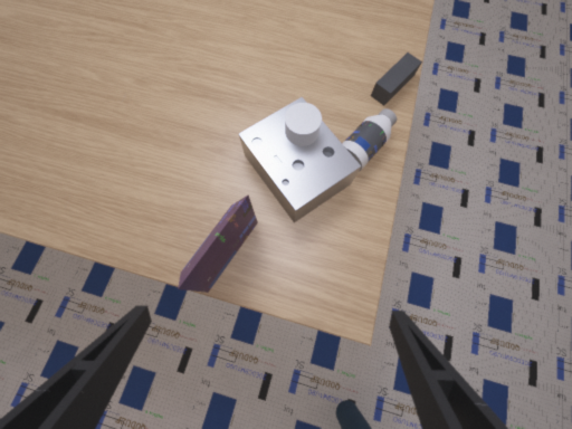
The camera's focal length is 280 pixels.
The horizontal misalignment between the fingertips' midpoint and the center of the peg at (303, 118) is 24.1 cm.
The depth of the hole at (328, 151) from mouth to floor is 1.5 cm.
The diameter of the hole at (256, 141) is 1.6 cm.
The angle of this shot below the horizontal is 73 degrees.
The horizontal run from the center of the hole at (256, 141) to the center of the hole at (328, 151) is 10.2 cm.
